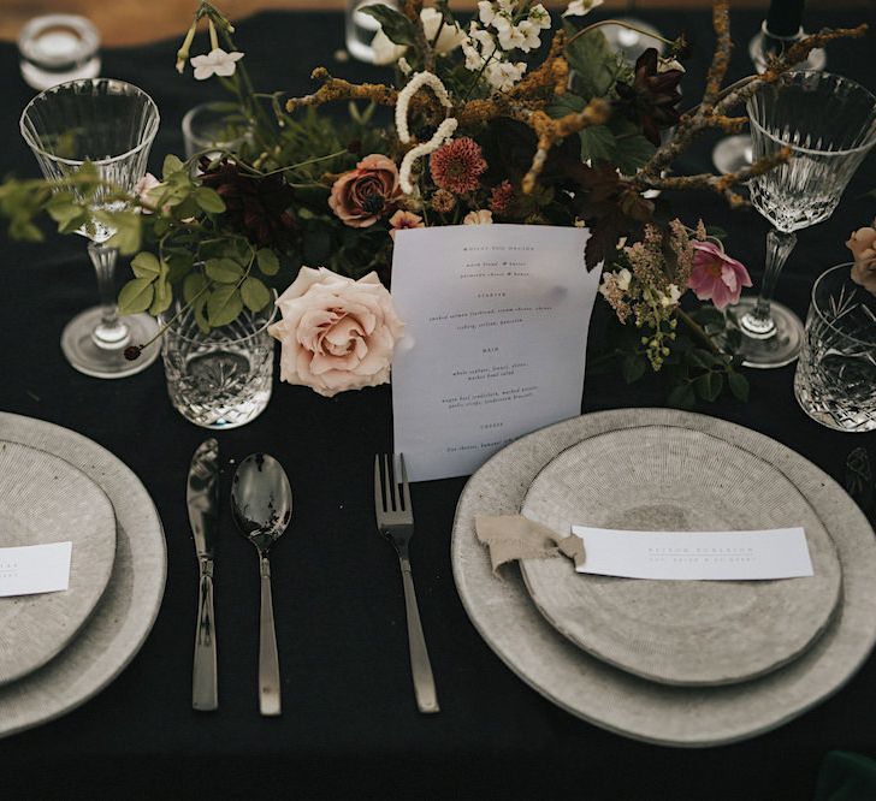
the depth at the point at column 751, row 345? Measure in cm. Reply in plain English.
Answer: The distance from the camera to the point at column 751, row 345 is 131.0 cm.
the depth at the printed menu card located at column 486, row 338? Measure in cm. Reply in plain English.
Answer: The distance from the camera to the printed menu card located at column 486, row 338 is 116.8 cm.
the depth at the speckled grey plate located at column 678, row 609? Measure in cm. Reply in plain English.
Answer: The distance from the camera to the speckled grey plate located at column 678, row 609 is 107.9 cm.
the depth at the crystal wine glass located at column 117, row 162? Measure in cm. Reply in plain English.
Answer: The distance from the camera to the crystal wine glass located at column 117, row 162 is 117.0 cm.
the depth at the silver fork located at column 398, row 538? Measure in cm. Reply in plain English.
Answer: The distance from the camera to the silver fork located at column 398, row 538 is 114.5 cm.
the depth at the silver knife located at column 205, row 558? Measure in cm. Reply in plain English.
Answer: The distance from the camera to the silver knife located at column 205, row 558 is 112.6 cm.
